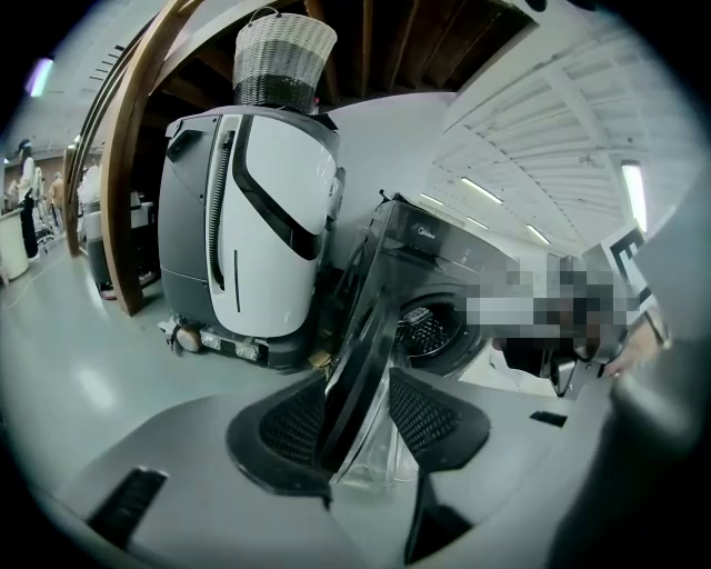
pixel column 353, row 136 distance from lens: 1332 millimetres.
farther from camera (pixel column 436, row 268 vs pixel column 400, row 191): Pixel column 400, row 191.
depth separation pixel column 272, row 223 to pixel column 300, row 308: 236 millimetres.
